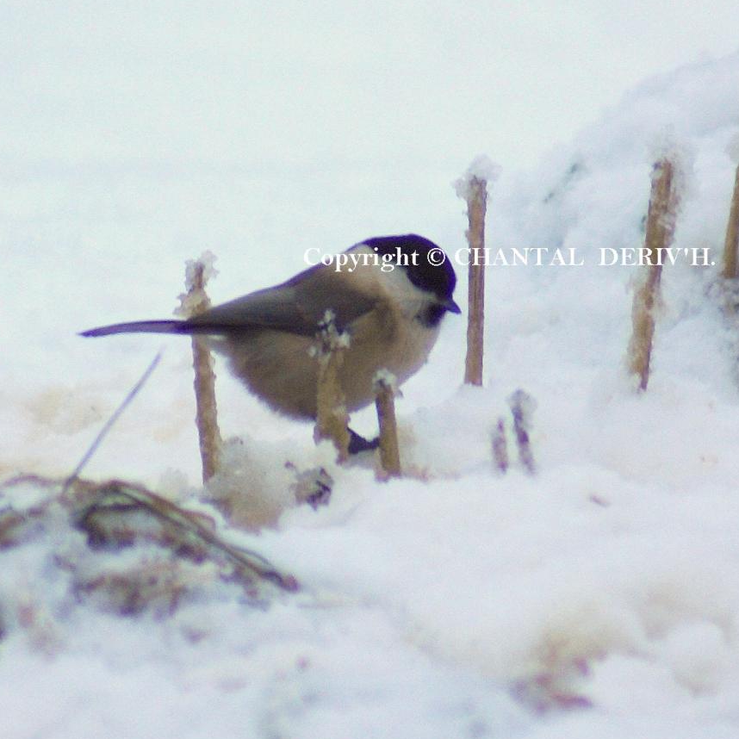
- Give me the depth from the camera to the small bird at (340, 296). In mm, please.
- Approx. 560 mm
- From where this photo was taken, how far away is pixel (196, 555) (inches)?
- Approx. 13 in
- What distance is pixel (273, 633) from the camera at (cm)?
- Approx. 33 cm
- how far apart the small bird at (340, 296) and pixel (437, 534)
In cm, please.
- Approx. 21 cm
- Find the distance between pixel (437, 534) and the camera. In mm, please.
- Approx. 361 mm
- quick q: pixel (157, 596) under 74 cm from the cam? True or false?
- True
